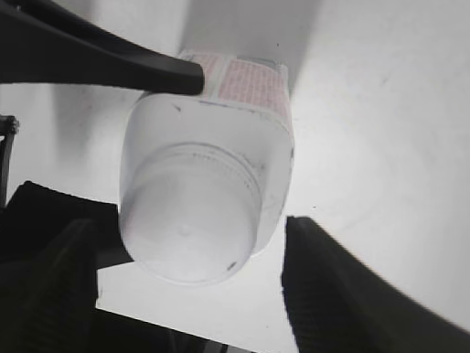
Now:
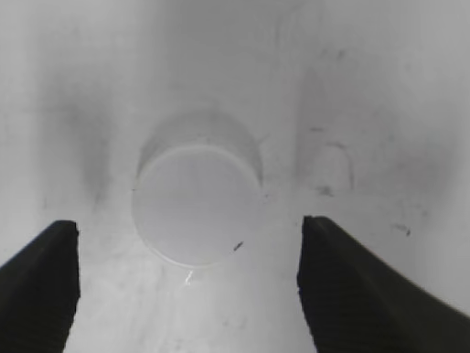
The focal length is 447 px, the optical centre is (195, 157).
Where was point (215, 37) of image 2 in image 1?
out of view
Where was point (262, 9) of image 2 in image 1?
out of view
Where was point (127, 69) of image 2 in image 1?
out of view
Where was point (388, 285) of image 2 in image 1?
on the gripper
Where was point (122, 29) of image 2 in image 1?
out of view
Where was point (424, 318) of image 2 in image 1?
on the gripper
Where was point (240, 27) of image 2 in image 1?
out of view
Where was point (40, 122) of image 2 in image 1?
out of view
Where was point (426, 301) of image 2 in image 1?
on the gripper
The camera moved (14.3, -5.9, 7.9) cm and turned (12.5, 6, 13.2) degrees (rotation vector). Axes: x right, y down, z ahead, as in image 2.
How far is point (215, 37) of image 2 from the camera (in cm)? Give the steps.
Same point in image 1: out of view, so can't triangulate
Depth ≈ 12.1 cm
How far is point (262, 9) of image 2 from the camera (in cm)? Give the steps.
Same point in image 1: out of view, so can't triangulate
Depth ≈ 11.9 cm
